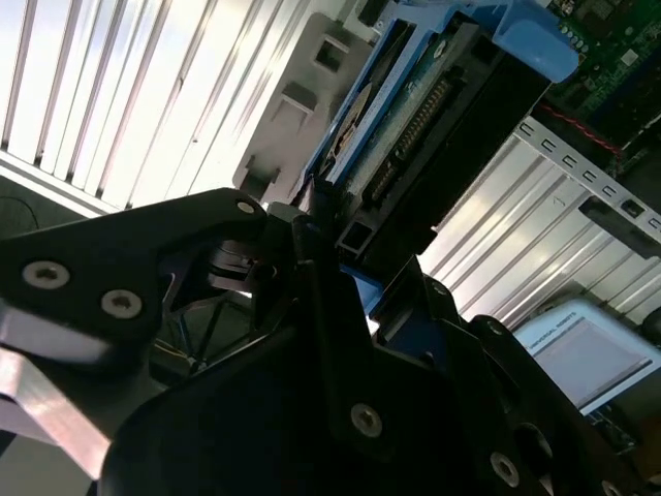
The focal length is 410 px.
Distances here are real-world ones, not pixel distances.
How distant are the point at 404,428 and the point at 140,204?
0.536 m

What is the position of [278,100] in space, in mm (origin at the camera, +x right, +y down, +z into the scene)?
(-52, -148, 419)

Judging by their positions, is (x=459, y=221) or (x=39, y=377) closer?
(x=39, y=377)

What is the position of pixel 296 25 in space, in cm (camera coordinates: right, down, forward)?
(-3.3, -22.6, 41.8)

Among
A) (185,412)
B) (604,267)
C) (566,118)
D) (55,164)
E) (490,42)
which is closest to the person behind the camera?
(185,412)

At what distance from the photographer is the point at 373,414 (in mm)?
70

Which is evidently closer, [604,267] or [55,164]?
[55,164]

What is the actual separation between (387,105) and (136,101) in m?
0.417

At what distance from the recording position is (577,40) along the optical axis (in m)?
0.399

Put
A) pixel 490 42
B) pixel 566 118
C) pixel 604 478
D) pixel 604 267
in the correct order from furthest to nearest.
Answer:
pixel 604 267 > pixel 566 118 > pixel 490 42 > pixel 604 478

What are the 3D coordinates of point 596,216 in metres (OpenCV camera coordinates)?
(0.240, -0.025, 0.364)

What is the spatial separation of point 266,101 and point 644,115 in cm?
37.3

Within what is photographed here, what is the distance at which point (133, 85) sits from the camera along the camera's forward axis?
45.5cm

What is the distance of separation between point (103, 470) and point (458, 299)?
0.585 meters

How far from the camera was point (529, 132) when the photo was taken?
11.62 inches

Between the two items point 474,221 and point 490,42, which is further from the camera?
point 474,221

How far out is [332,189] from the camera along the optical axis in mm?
157

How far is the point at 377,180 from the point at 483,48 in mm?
46

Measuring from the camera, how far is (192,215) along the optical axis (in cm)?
10.1

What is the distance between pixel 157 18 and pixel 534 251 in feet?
1.744

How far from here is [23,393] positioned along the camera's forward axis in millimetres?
69

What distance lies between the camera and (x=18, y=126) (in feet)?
1.596

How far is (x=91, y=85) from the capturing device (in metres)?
0.457
